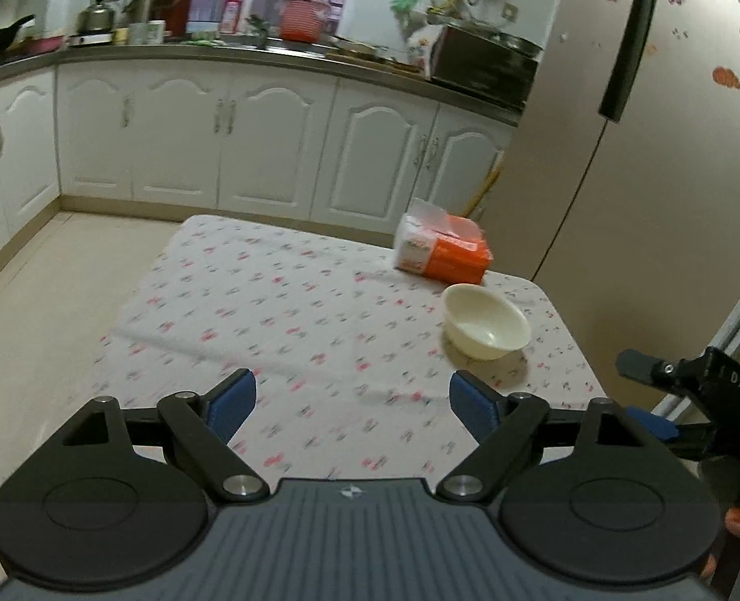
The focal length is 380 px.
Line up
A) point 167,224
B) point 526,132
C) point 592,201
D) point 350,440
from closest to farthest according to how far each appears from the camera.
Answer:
point 350,440, point 592,201, point 526,132, point 167,224

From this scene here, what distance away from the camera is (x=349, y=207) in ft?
4.782

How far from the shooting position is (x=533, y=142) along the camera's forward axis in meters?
0.921

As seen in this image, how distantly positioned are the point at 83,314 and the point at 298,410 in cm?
101.3

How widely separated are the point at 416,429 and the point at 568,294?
0.637m

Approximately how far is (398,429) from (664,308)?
0.530 m

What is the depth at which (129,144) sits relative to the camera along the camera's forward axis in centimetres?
113.0

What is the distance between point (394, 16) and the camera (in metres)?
1.354

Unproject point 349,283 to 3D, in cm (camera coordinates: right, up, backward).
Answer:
(-2.3, 1.9, -42.6)

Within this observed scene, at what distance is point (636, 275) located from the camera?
1.881 ft

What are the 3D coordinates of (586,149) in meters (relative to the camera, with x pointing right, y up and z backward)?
(0.495, 0.337, -0.717)

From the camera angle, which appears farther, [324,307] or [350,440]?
[324,307]

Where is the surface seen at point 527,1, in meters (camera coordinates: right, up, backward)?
(0.774, 1.429, -1.296)

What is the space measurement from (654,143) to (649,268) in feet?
0.778

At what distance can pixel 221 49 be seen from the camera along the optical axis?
39.11 inches

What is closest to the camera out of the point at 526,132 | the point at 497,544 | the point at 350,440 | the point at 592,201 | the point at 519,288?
the point at 497,544

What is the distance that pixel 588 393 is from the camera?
0.373 meters

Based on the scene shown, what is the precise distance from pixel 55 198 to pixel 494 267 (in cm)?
171.6

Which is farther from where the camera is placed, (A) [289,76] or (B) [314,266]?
(A) [289,76]

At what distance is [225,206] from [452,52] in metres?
1.065

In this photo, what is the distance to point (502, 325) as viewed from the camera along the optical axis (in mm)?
422

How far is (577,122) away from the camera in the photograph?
29.10 inches

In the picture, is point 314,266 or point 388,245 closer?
point 314,266
